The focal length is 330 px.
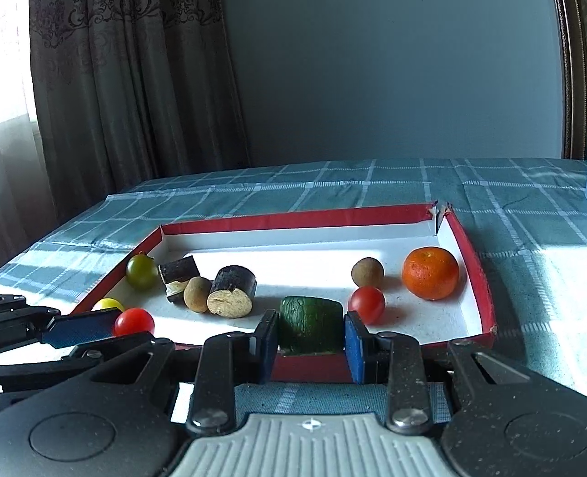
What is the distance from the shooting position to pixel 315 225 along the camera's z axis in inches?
13.72

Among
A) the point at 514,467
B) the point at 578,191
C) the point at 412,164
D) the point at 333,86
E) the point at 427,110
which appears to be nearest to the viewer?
the point at 514,467

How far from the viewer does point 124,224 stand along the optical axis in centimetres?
51.0

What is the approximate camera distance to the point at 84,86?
0.81 meters

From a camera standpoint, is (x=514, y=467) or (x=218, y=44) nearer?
(x=514, y=467)

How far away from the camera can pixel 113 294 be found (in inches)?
11.54

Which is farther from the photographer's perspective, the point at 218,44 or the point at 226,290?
the point at 218,44

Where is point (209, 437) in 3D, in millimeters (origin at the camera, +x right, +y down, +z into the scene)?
(-16, 36, 53)

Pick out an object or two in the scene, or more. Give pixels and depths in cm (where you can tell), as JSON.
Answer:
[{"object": "green tomato", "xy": [141, 270], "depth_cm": 30.8}, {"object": "yellow tomato", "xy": [107, 305]}, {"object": "green cucumber chunk", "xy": [309, 322], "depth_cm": 12.9}, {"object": "red-rimmed white tray", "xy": [297, 217], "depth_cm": 35.1}, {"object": "teal checked cloth", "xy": [541, 279], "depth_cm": 22.7}, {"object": "red cherry tomato", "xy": [134, 322]}]

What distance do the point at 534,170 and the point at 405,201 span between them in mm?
290

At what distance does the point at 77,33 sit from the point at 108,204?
0.60m

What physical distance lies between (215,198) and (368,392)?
438 millimetres

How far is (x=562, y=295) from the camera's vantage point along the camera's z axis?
20.4 cm

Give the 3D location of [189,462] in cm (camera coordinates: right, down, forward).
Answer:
(-1.8, 3.7, 4.5)

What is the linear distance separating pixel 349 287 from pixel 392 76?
0.96 m

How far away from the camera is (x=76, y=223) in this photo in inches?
22.81

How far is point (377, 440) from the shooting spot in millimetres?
51

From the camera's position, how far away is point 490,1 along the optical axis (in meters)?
0.71
